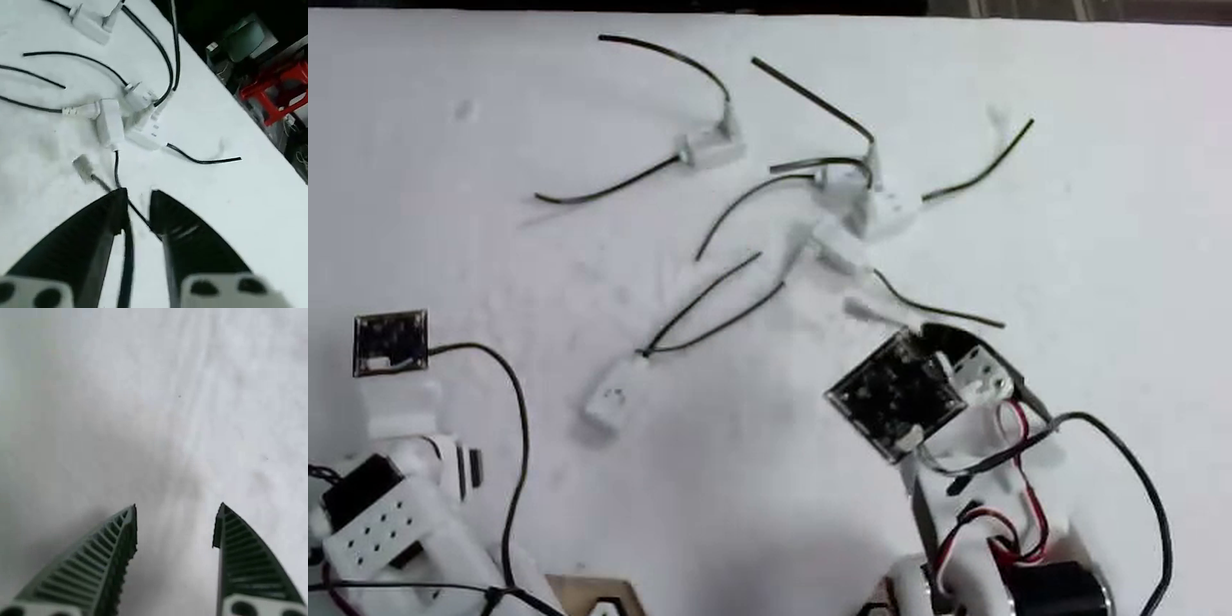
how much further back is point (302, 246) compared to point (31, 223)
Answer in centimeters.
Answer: 25.1 cm
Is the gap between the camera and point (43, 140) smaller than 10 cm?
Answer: No
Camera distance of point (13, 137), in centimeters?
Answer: 26.5 cm
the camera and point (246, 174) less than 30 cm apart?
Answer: No
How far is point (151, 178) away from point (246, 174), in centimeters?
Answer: 19.7 cm
